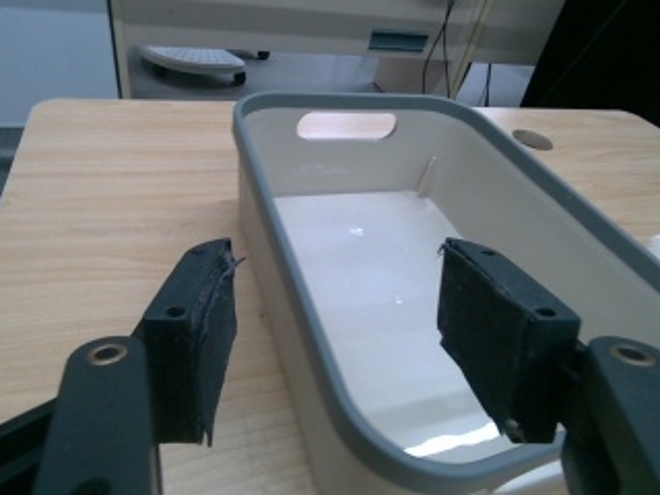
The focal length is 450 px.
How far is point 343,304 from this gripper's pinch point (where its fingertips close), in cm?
18.6

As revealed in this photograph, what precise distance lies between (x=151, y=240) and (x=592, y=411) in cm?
29.1

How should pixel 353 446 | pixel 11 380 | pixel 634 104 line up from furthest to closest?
pixel 634 104, pixel 11 380, pixel 353 446

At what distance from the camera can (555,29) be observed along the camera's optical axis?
141.9cm

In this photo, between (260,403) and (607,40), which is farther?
(607,40)

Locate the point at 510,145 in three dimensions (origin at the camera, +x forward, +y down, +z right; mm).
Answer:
(325, -71, 125)

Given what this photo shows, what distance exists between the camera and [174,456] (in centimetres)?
20.5

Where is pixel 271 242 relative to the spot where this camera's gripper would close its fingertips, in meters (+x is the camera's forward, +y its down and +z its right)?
(0.095, -0.010, -0.027)

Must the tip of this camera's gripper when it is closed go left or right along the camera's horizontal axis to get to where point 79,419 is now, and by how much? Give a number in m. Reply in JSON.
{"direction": "left", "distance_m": 0.030}

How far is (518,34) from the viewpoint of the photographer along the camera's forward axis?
5.211 ft

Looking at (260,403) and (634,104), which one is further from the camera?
(634,104)

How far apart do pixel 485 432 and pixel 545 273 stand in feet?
0.372

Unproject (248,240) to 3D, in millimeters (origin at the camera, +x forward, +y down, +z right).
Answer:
(307, -5, -57)

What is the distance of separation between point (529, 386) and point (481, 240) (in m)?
0.290

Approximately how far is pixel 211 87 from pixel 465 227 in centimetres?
169.0

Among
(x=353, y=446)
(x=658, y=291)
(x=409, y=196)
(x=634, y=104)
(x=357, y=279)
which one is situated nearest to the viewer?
(x=353, y=446)

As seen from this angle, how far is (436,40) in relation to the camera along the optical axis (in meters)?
1.546

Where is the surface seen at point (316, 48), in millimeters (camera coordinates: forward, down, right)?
(1454, -647, -46)

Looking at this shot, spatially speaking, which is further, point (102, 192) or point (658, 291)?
point (102, 192)

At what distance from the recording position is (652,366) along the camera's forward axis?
0.214 feet

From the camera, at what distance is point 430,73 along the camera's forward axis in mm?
1719

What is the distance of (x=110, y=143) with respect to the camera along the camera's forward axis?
38.5 centimetres

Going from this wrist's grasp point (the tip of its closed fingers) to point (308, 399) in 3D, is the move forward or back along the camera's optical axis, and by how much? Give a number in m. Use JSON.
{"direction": "forward", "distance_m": 0.087}

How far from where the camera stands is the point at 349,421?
14.2 centimetres

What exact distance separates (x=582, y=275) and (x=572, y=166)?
0.978 ft

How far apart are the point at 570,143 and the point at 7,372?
0.616 meters

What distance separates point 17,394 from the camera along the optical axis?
8.20 inches
